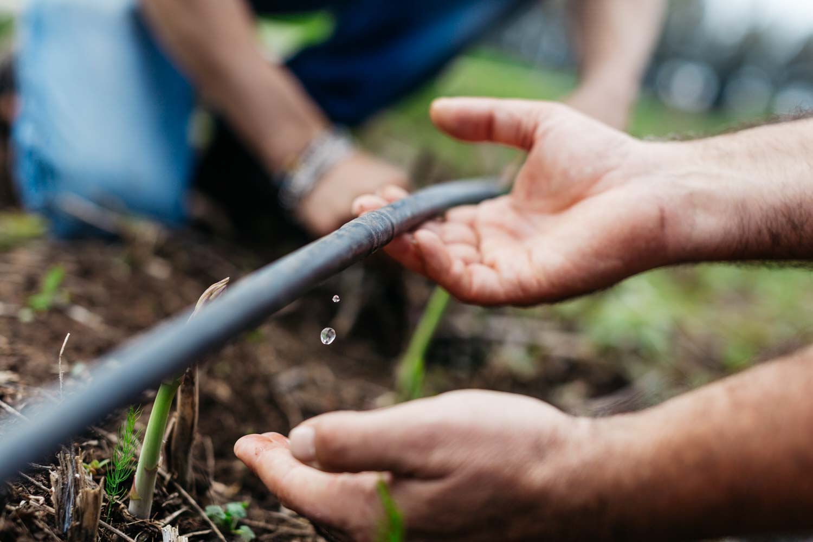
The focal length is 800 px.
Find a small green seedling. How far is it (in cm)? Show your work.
Position in the image: (419, 347)
Endpoints: (401, 400), (440, 288)
Apparent span = sqrt((440 - 401)^2 + (400 - 288)^2) = 119 px
True span ≈ 7.7 cm
Depth = focal length * true span / apparent span = 800 * 7.7 / 119 = 51.8 cm
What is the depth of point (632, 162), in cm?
45.2
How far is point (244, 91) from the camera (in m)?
0.642
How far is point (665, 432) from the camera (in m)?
0.295
